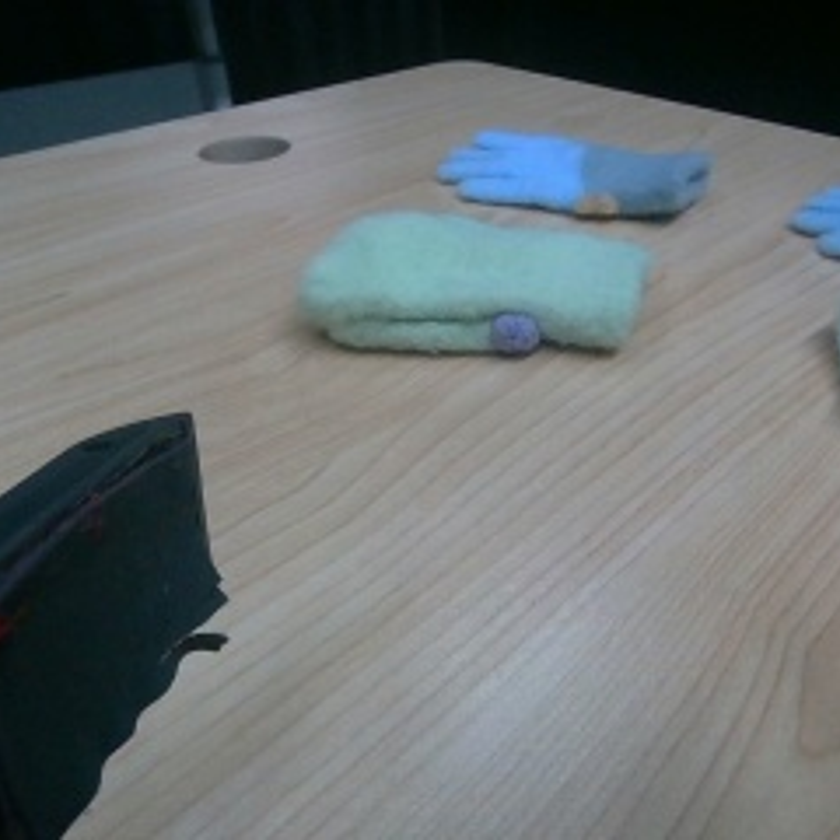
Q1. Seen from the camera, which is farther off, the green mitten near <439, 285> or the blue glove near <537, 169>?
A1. blue glove

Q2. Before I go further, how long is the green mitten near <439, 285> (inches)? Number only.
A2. 4.2

